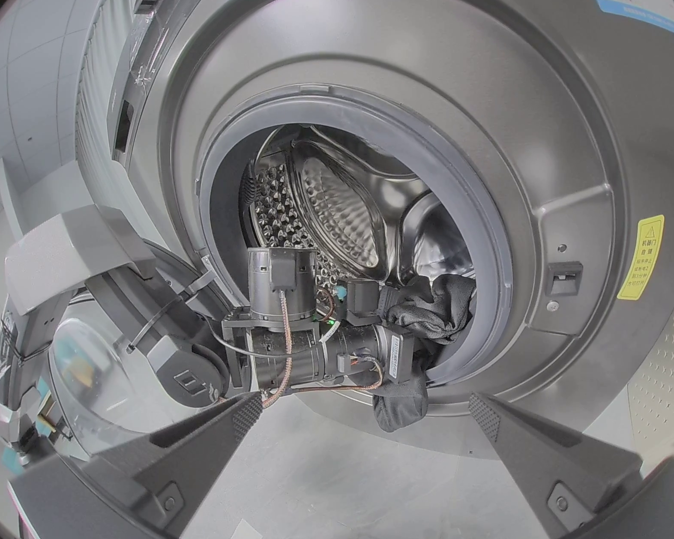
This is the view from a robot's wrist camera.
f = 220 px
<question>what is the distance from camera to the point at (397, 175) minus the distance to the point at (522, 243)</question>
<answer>about 28.2 cm</answer>
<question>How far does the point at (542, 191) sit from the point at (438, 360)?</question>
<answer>about 18.0 cm</answer>
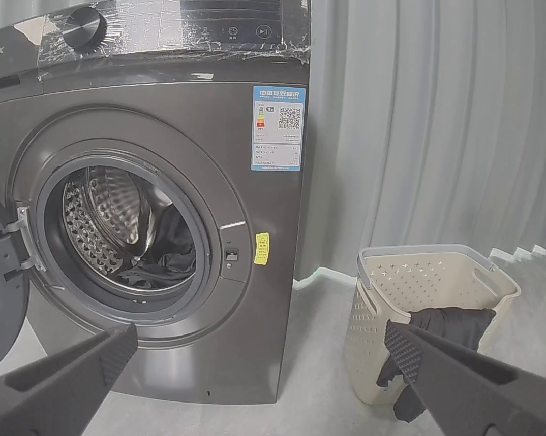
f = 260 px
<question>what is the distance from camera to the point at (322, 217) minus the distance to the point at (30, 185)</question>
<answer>about 69.8 cm</answer>
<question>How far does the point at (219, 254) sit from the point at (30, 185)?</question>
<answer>about 34.8 cm</answer>
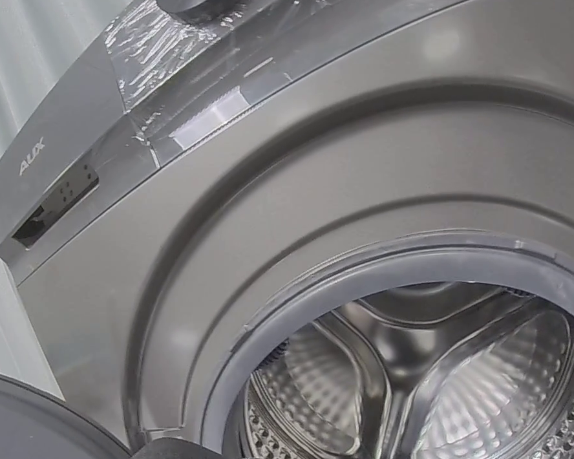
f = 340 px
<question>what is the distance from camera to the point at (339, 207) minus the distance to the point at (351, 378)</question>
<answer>about -28.5 cm</answer>
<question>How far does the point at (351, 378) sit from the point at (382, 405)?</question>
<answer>about 6.3 cm</answer>
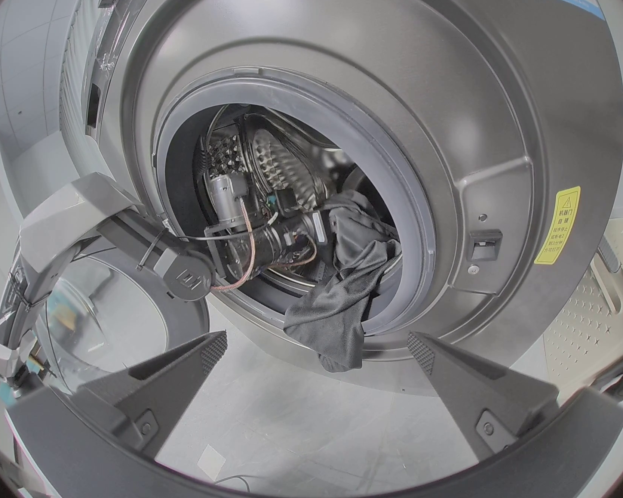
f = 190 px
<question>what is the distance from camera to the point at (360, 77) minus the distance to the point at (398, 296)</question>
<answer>about -9.0 cm</answer>
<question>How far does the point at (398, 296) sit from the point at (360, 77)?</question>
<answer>about 16.2 cm</answer>
